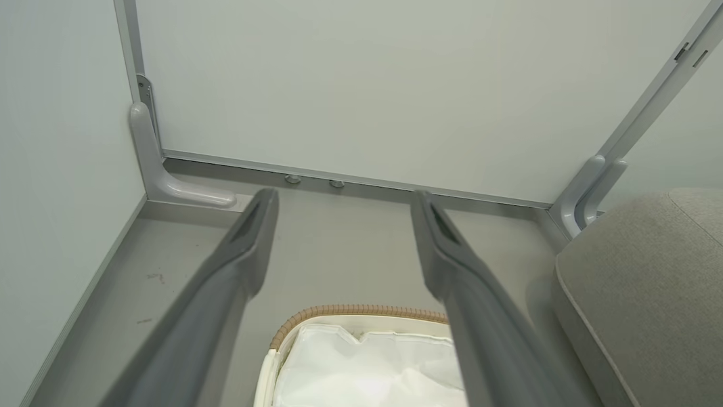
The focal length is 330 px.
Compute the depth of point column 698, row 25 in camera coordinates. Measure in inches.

roughly 23.3 in

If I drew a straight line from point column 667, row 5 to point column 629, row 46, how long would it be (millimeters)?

roughly 83 mm

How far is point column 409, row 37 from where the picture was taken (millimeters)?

roughly 552 mm

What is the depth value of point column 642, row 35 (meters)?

roughly 0.594 m

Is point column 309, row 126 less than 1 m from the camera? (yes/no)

yes

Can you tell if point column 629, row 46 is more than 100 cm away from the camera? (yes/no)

no

